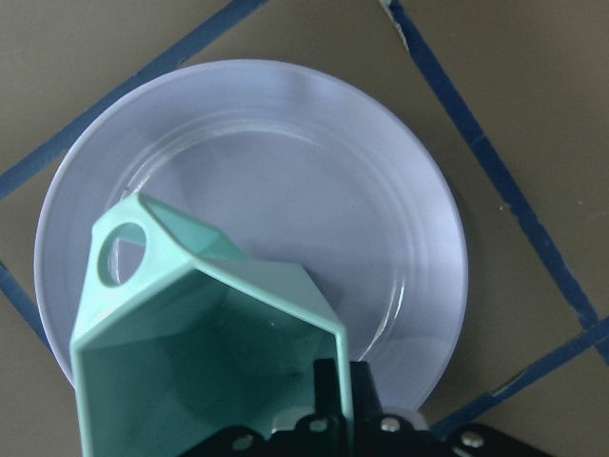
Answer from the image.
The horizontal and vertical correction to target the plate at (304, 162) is 1 inch left and 3 inches up.
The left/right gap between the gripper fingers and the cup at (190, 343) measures 3 inches left.
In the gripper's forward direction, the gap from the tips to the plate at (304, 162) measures 3 inches.
